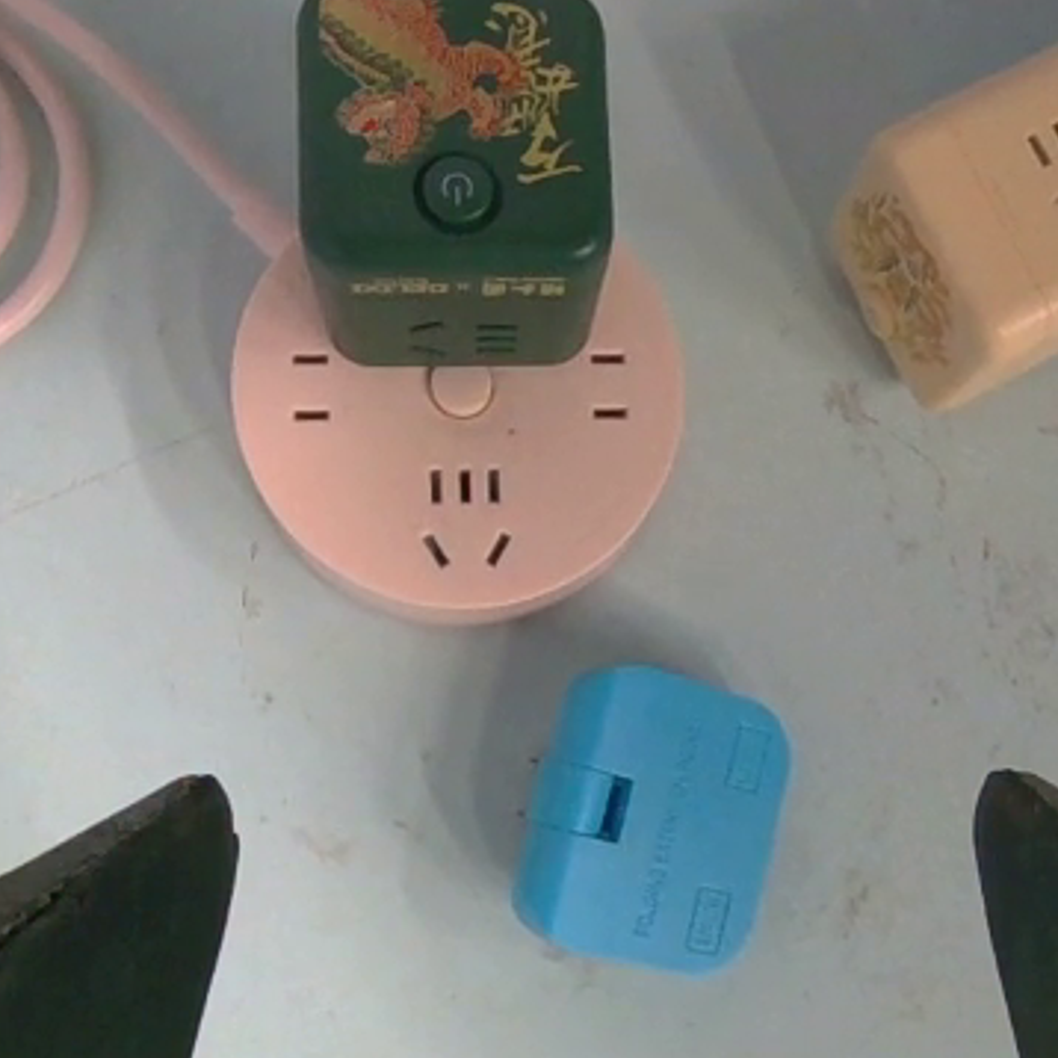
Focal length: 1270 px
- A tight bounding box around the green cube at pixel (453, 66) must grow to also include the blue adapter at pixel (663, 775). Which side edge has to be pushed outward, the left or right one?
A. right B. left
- A.
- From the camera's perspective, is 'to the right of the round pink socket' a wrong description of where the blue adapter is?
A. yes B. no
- B.
